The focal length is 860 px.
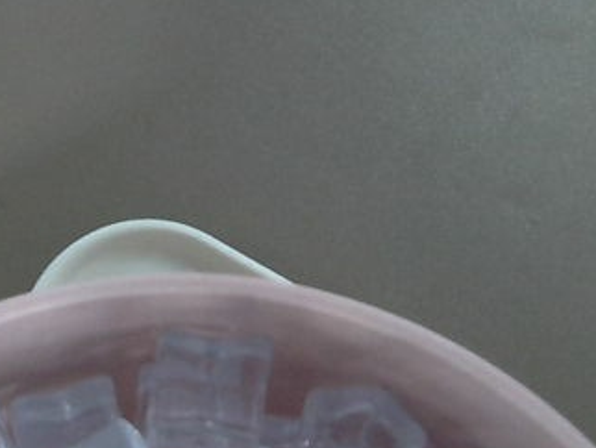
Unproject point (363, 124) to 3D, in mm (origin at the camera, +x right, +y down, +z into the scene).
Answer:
(20, -30, 263)

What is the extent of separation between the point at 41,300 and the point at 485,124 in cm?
16.3

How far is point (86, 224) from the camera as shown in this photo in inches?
9.84

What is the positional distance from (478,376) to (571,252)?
0.114 meters

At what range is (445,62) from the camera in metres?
0.268

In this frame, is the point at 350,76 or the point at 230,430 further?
the point at 350,76

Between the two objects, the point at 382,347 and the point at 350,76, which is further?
the point at 350,76

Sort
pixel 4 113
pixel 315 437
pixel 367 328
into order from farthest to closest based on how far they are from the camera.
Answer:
1. pixel 4 113
2. pixel 315 437
3. pixel 367 328

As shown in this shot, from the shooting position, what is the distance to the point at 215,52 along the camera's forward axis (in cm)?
26.1

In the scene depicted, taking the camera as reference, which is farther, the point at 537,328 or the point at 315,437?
the point at 537,328

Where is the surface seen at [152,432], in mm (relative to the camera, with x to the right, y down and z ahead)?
(-31, 45, 183)

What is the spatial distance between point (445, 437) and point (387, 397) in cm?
1.4

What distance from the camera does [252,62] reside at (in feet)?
0.859

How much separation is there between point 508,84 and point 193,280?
145mm

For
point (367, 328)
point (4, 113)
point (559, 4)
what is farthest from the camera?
point (559, 4)

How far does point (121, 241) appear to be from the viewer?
239 millimetres

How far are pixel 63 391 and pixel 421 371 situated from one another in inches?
2.98

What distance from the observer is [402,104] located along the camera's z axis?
0.265 meters

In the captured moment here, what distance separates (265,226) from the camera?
0.255 meters

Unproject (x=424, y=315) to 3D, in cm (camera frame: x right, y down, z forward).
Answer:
(3.7, 2.7, 25.7)

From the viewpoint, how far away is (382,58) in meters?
0.266

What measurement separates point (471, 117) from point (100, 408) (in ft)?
0.478

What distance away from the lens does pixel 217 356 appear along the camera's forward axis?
0.181 metres
